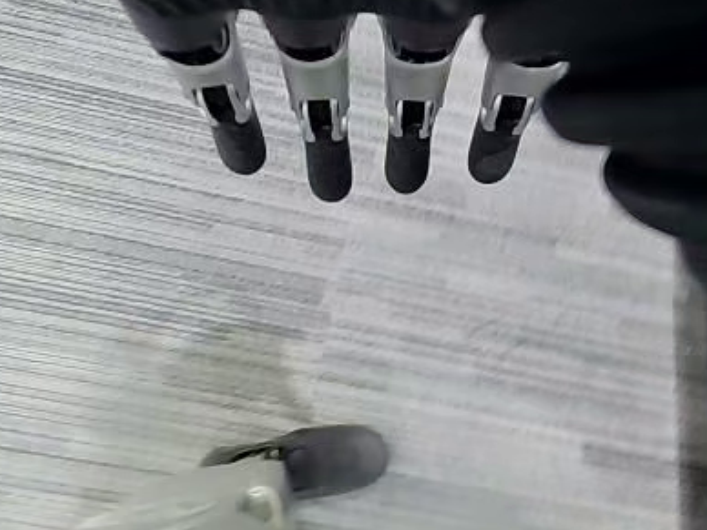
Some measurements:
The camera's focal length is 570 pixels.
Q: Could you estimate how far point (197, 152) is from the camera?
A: 24.3 inches
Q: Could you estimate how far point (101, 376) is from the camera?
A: 21.4 inches
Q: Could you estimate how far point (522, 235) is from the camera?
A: 24.7 inches
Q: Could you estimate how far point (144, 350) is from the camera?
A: 21.8 inches
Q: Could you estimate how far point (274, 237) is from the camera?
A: 23.5 inches
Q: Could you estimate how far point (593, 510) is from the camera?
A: 21.7 inches
